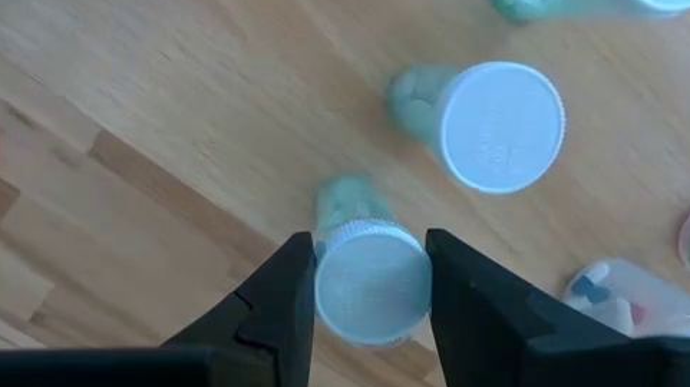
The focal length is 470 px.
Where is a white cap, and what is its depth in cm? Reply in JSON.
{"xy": [501, 108], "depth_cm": 9.1}
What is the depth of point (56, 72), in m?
0.14
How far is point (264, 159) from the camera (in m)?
0.15
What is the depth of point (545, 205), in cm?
16.4
